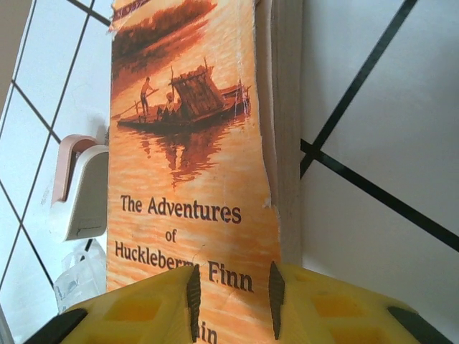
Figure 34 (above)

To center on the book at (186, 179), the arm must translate left.
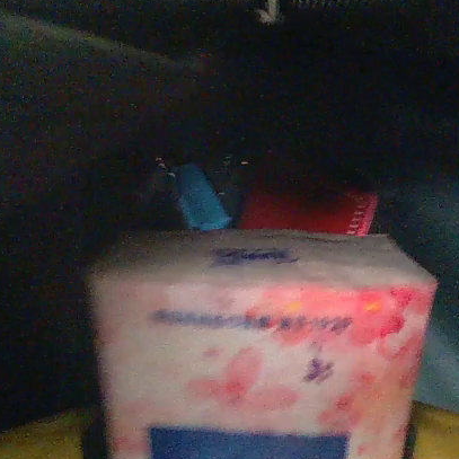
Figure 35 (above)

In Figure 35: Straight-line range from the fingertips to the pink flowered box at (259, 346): 3.6 cm.
